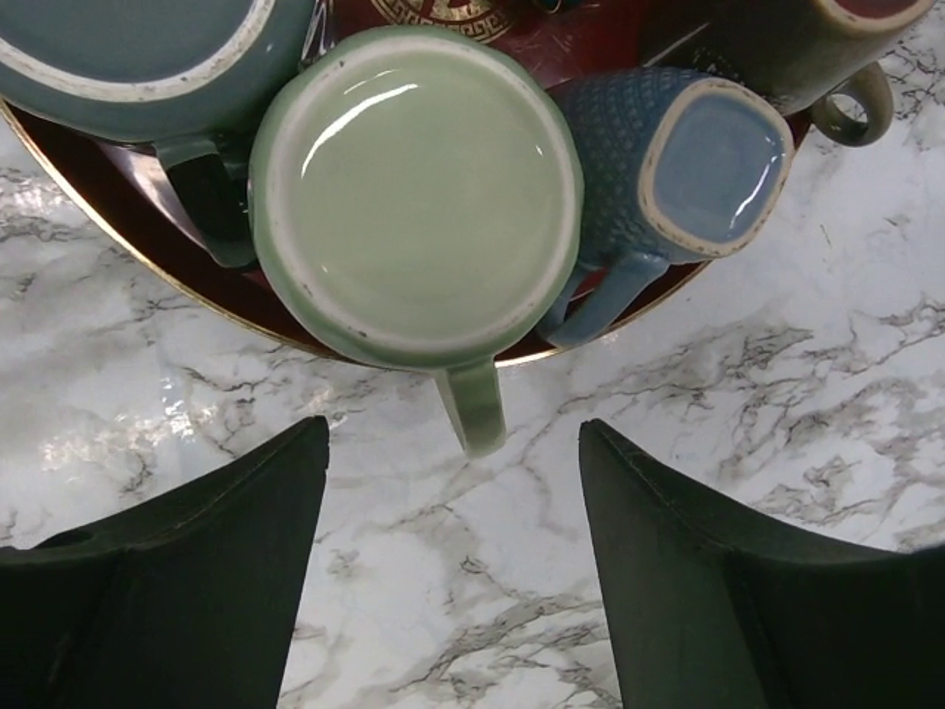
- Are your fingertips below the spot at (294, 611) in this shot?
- no
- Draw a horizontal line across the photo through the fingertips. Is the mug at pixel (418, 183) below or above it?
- above
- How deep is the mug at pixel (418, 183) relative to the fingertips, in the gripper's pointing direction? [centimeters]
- about 3.4cm
